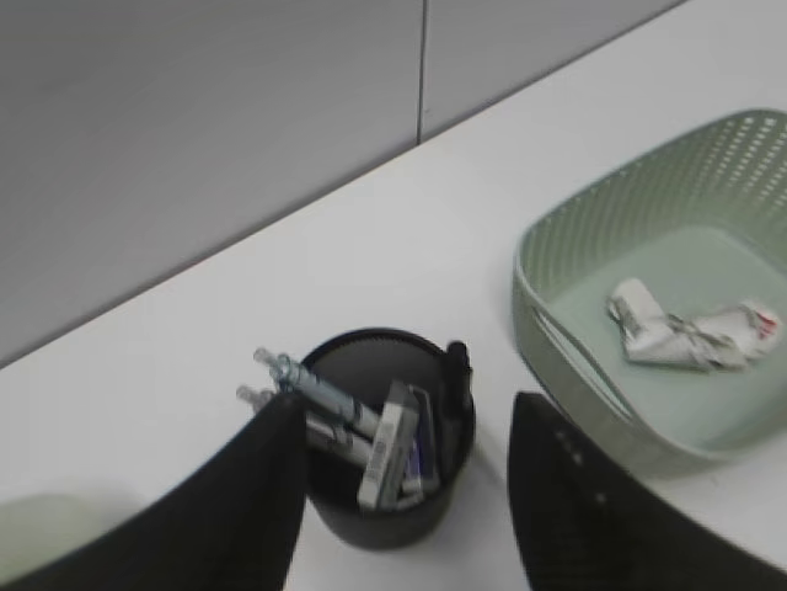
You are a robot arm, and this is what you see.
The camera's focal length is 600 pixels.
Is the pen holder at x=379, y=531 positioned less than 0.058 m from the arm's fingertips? No
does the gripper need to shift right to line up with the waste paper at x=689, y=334 Yes
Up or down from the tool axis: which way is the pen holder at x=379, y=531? Down
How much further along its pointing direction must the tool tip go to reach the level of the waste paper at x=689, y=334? Roughly 0.213 m
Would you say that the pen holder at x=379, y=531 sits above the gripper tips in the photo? No
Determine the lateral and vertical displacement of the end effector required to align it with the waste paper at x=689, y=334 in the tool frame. Right 0.164 m and down 0.082 m
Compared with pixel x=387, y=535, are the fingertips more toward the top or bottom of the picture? Top
